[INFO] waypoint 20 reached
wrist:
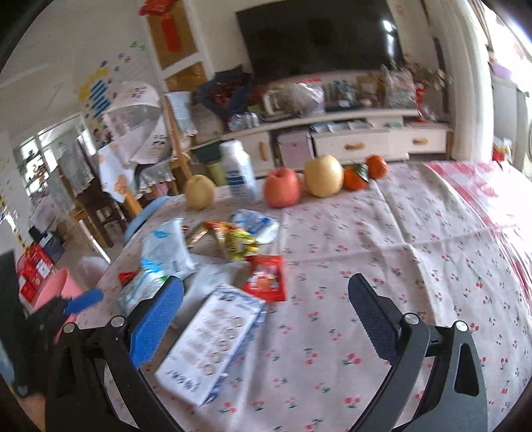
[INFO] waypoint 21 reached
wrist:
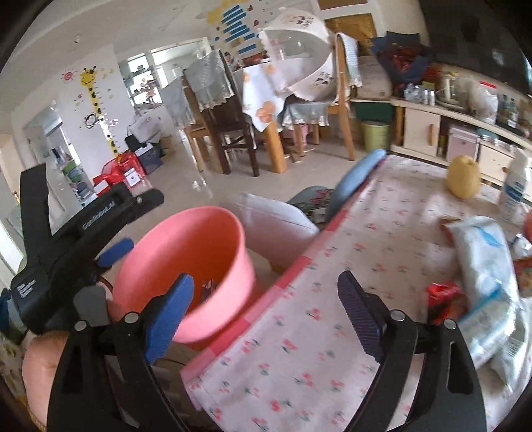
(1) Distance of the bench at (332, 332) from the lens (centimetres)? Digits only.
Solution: 18.1
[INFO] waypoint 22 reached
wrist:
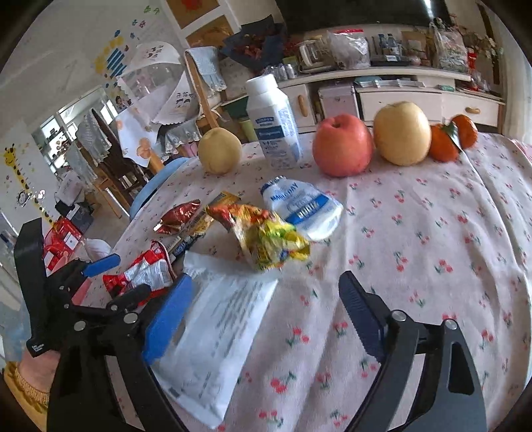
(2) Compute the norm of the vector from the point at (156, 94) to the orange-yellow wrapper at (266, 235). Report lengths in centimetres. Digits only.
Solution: 145.4
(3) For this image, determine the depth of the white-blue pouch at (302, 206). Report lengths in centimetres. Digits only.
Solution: 19.2
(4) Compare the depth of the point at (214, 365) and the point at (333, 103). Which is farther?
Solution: point at (333, 103)
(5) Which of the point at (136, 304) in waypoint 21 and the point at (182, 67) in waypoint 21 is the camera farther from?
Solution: point at (182, 67) in waypoint 21
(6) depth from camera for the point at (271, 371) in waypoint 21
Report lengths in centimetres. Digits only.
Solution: 16.3
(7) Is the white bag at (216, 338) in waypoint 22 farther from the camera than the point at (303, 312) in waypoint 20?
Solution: Nope
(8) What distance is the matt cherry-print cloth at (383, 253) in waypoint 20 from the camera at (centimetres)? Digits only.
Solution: 24.2
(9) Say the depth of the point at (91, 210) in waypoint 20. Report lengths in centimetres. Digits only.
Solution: 125.7
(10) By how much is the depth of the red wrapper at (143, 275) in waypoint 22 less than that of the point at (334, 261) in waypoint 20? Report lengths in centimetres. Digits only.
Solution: 6.3
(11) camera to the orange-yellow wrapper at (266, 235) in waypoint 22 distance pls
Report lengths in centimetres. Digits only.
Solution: 14.8
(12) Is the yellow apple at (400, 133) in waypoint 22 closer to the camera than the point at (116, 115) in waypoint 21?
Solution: Yep
